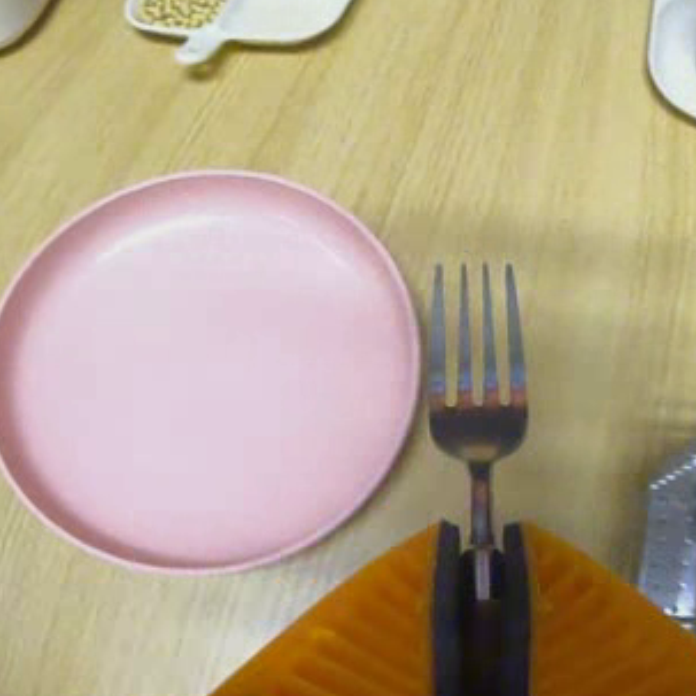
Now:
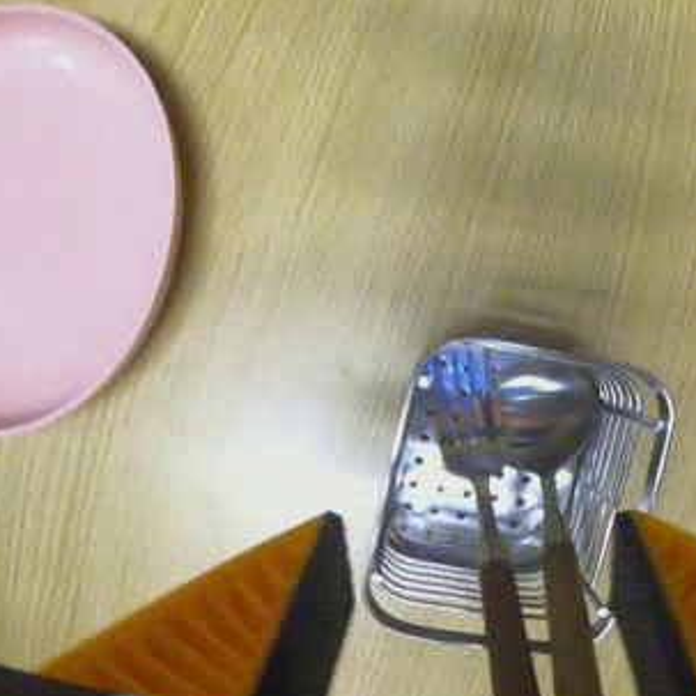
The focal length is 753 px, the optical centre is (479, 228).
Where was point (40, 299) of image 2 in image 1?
[257, 446]
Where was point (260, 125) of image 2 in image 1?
[469, 288]
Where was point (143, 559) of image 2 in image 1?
out of view
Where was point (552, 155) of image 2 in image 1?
out of view
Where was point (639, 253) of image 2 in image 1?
out of view
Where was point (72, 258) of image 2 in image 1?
[294, 406]
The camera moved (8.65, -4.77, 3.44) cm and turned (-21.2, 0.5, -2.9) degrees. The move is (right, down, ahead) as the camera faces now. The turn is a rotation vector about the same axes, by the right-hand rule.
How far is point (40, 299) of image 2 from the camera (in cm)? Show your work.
In image 1: (257, 446)
Lens distortion: too large to triangulate
Depth by eye ≈ 27.8 cm
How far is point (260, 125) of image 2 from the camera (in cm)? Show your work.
In image 1: (469, 288)
Lens distortion: too large to triangulate
Depth by eye ≈ 30.7 cm
